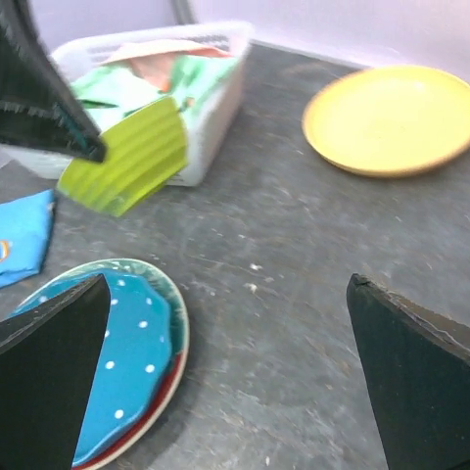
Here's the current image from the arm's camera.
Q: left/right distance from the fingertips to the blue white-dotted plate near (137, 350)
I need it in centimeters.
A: left 8.3 centimeters
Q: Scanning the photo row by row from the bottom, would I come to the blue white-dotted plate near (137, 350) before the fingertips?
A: yes
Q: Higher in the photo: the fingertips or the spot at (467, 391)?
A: the fingertips
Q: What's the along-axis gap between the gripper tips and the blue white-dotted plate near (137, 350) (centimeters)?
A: roughly 7.9 centimeters
